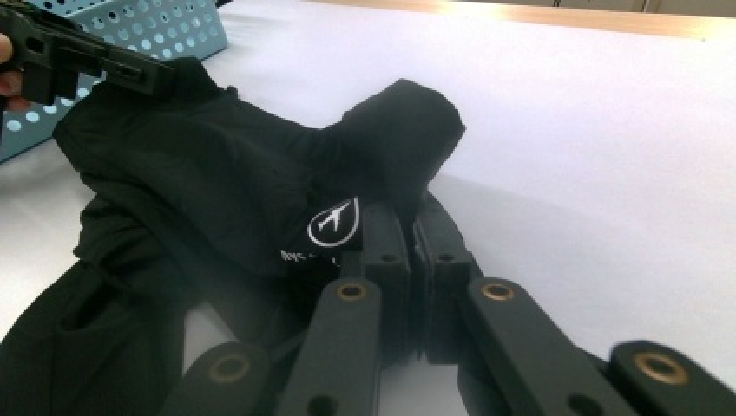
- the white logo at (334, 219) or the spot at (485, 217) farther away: the spot at (485, 217)
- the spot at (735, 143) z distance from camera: 0.208 meters
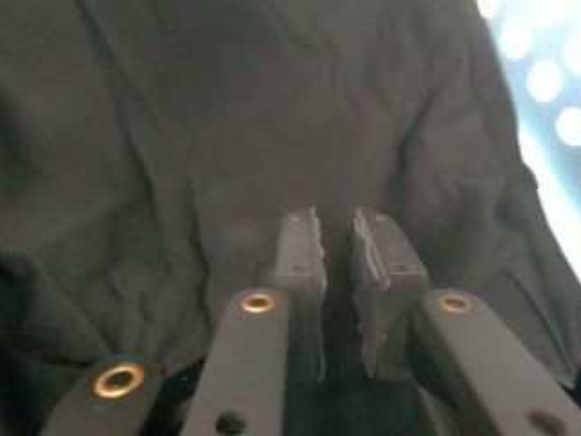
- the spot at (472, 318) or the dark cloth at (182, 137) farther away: the dark cloth at (182, 137)
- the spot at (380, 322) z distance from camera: 0.079 meters
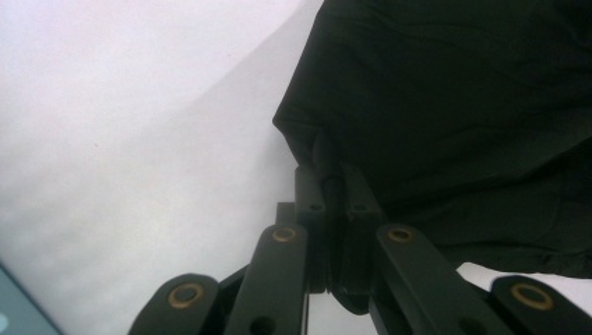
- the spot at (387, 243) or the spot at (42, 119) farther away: the spot at (42, 119)
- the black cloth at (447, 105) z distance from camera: 0.172 meters
